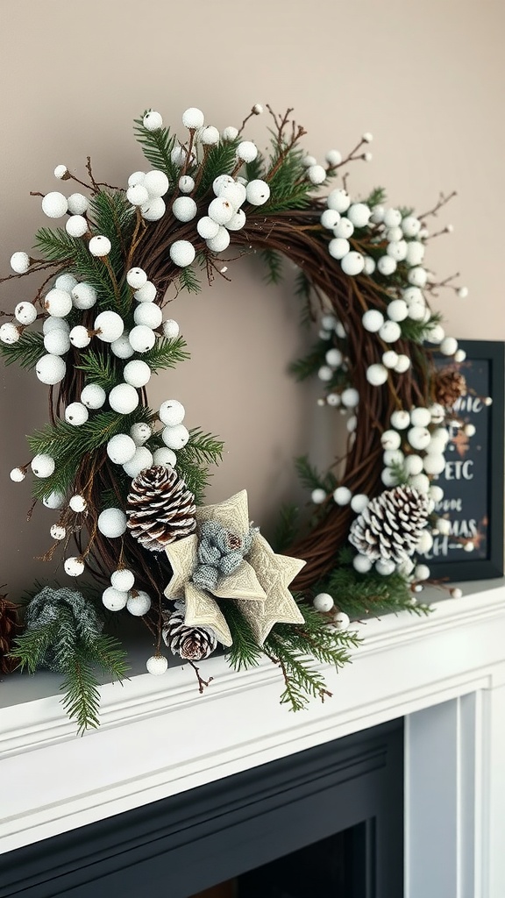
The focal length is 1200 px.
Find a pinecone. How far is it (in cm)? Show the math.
Location: (160, 509)
Edge pixels: (159, 465), (160, 552)
Span in pixels = √((160 − 159)² + (552 − 465)²) = 87 px
Actual span ≈ 7.4 cm
Depth = focal length × actual span ÷ span in pixels = 1200 × 7.4 ÷ 87 = 102.1 cm
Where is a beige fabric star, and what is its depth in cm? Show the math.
Location: (238, 585)
Edge pixels: (191, 534), (301, 623)
Span in pixels = √((301 − 191)² + (623 − 534)²) = 141 px
Actual span ≈ 12.3 cm
Depth = focal length × actual span ÷ span in pixels = 1200 × 12.3 ÷ 141 = 104.7 cm
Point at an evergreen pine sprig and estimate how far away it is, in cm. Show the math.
Location: (157, 148)
Edge pixels: (139, 118), (176, 182)
Span in pixels = √((176 − 139)² + (182 − 118)²) = 74 px
Actual span ≈ 6.8 cm
Depth = focal length × actual span ÷ span in pixels = 1200 × 6.8 ÷ 74 = 110.3 cm
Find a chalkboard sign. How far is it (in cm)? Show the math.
Location: (473, 473)
Edge pixels: (465, 579), (484, 342)
Span in pixels = √((484 − 465)² + (579 − 342)²) = 238 px
Actual span ≈ 28.2 cm
Depth = focal length × actual span ÷ span in pixels = 1200 × 28.2 ÷ 238 = 142.2 cm
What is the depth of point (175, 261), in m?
1.083
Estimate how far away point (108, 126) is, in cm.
116.9
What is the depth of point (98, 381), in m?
1.036
